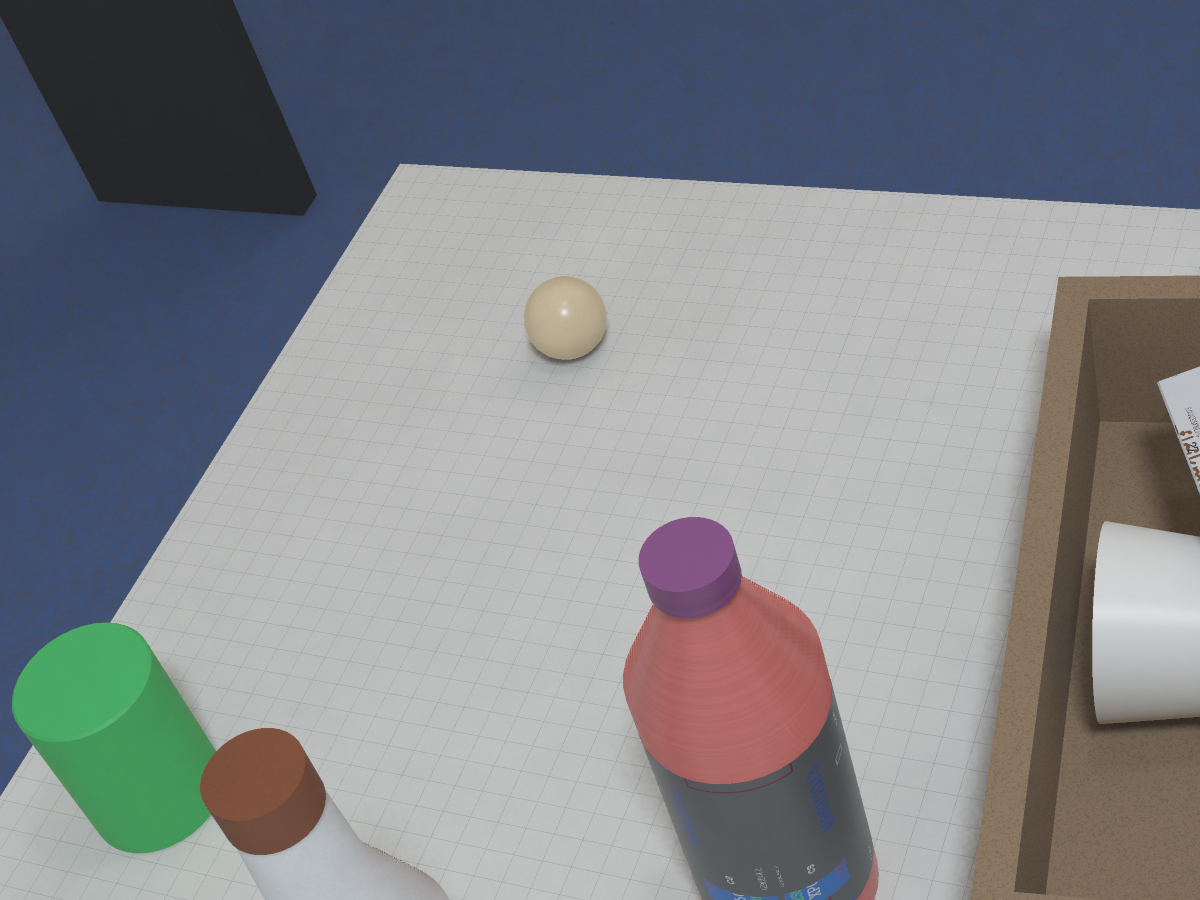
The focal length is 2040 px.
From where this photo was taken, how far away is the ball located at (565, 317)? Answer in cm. Approximately 95.3 cm
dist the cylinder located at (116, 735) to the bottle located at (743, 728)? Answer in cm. Approximately 27.5 cm
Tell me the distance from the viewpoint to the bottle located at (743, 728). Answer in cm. Approximately 63.9 cm
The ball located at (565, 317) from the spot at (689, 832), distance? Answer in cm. Approximately 32.7 cm
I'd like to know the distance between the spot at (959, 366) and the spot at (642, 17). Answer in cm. Approximately 157.0 cm
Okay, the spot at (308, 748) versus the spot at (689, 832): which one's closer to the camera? The spot at (689, 832)
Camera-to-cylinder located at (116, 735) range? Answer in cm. Approximately 78.5 cm
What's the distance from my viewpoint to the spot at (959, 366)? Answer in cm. Approximately 91.7 cm
